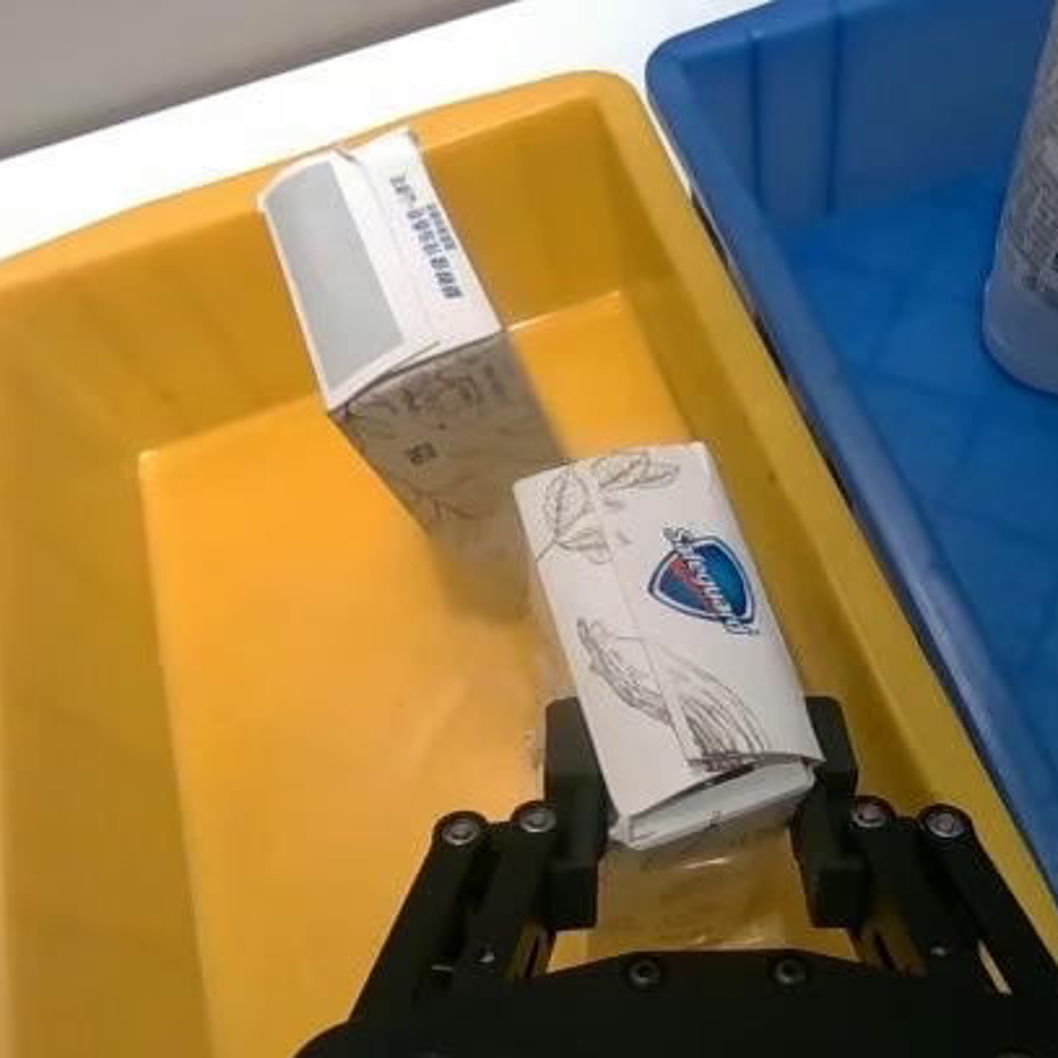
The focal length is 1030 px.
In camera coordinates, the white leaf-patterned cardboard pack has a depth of 154 mm.
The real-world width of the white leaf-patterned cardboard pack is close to 33 mm.
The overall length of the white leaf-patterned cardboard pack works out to 61 mm.
